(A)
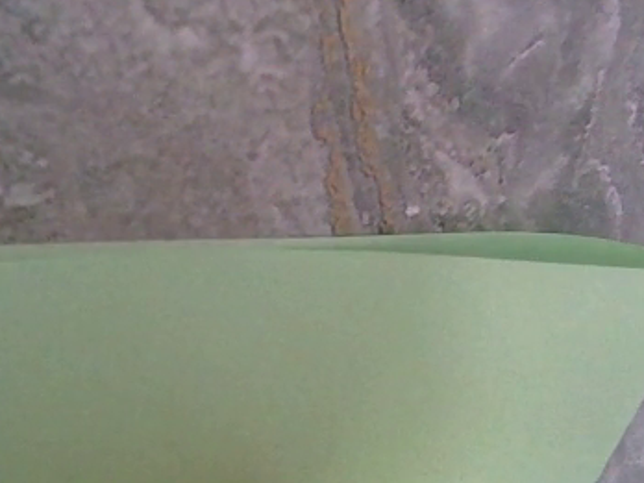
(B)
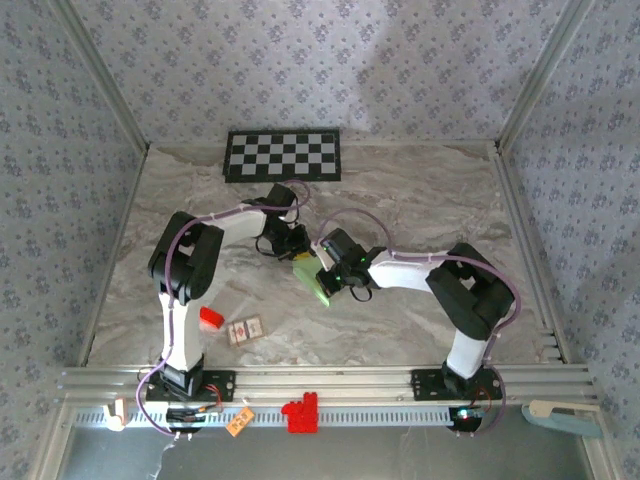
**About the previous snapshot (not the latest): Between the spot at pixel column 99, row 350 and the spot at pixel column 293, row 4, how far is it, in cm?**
about 3.5 cm

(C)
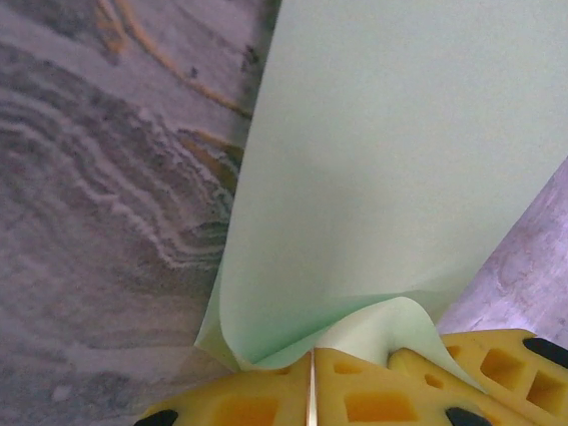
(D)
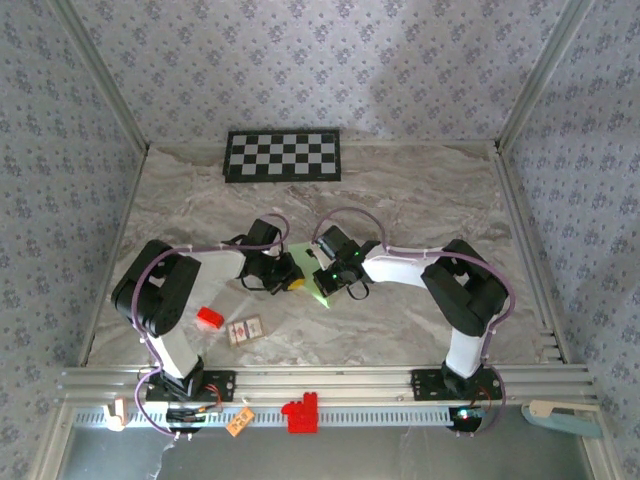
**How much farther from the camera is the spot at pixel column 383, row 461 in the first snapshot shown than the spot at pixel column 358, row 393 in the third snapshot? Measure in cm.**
2.8 cm

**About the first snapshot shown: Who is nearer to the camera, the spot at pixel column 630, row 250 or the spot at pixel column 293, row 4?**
the spot at pixel column 293, row 4

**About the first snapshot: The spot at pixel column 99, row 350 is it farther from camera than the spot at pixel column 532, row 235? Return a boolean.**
false

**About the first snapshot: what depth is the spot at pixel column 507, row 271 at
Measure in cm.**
about 9.5 cm

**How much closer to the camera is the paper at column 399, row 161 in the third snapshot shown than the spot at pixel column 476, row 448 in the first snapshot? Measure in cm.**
3.4 cm

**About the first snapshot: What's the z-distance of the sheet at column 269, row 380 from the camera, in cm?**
about 7.8 cm

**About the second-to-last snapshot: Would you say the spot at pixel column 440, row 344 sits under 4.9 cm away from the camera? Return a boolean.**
false

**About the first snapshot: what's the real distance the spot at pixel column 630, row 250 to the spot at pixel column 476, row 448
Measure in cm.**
about 3.7 cm

